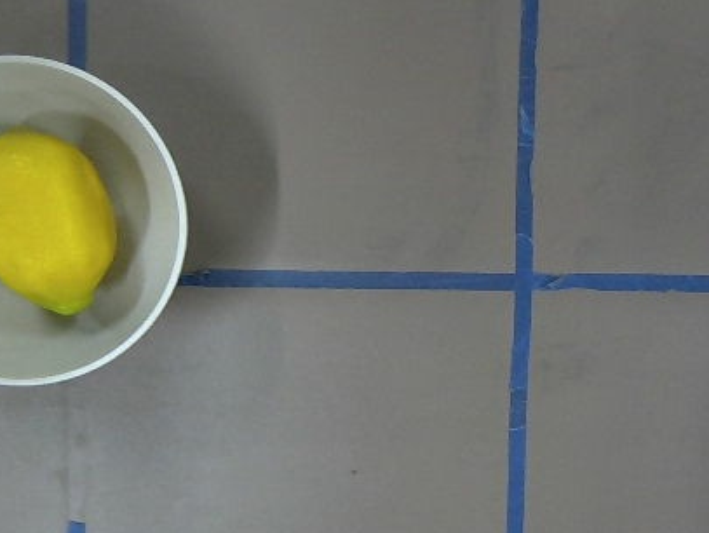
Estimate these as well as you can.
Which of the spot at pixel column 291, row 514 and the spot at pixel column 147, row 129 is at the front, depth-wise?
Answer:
spot at pixel column 147, row 129
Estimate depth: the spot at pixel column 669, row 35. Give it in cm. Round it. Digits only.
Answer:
44
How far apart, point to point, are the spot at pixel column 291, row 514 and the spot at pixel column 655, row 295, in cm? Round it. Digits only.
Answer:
24
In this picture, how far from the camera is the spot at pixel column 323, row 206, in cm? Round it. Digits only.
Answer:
45
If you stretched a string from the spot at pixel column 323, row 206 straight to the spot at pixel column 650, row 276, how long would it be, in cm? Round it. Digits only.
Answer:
19
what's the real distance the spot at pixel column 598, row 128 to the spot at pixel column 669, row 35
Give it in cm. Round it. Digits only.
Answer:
6
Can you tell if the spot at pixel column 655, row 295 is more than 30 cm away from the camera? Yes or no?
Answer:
yes
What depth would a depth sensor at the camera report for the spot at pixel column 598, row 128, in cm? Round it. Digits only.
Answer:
44
